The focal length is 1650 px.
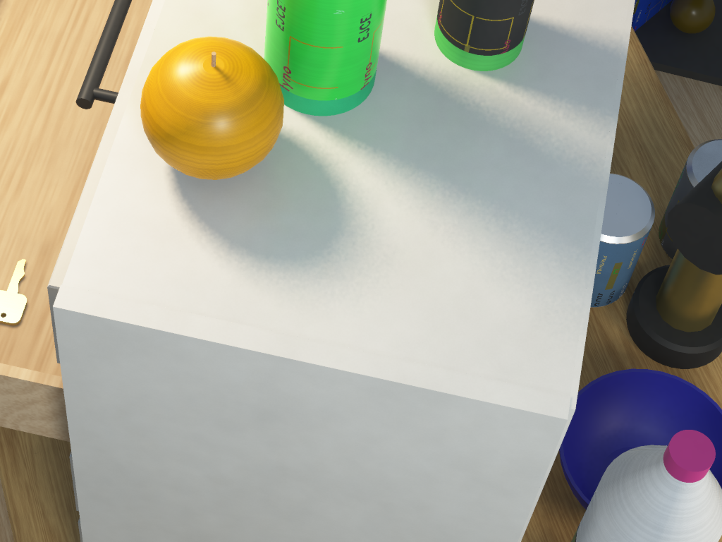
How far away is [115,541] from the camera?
1170 mm

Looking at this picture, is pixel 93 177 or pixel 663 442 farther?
pixel 663 442

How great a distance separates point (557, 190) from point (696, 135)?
1.709 meters

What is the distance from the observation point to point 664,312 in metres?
1.430

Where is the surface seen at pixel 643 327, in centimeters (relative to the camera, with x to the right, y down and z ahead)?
(24.5, 4.9, 143.4)

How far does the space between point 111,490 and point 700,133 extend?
1738mm

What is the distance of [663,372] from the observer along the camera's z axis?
4.526ft

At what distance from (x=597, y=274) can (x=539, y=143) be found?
1.439ft

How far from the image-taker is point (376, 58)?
0.996 m

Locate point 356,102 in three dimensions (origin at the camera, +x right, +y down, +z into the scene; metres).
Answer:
(-0.003, -0.103, 1.008)

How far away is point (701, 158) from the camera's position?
4.731 feet

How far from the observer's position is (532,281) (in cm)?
95.4

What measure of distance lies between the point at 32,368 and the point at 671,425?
0.559 meters

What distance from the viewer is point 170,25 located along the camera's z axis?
1035mm

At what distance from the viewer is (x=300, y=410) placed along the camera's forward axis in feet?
3.140

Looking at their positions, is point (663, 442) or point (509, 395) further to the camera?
point (663, 442)

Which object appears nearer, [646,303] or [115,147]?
[115,147]

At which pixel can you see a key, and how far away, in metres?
(13, 298), 1.158 metres
